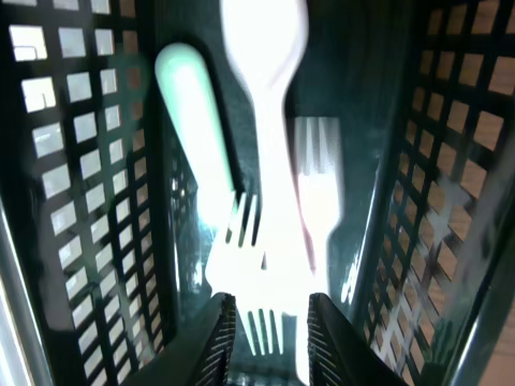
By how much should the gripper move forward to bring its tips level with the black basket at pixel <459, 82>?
0.029 m
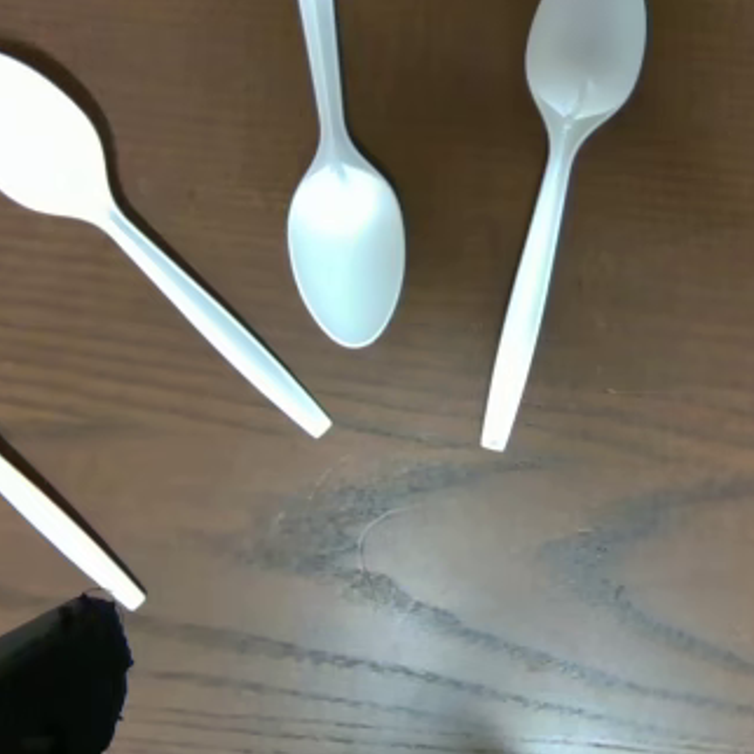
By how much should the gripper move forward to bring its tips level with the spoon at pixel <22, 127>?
0.183 m
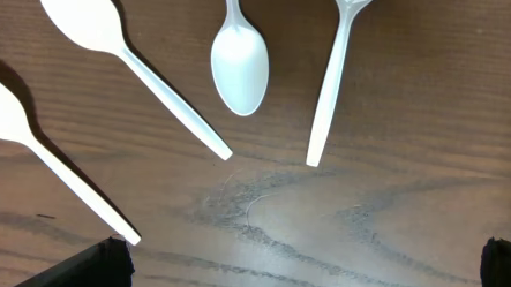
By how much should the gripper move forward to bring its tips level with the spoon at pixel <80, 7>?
0.183 m
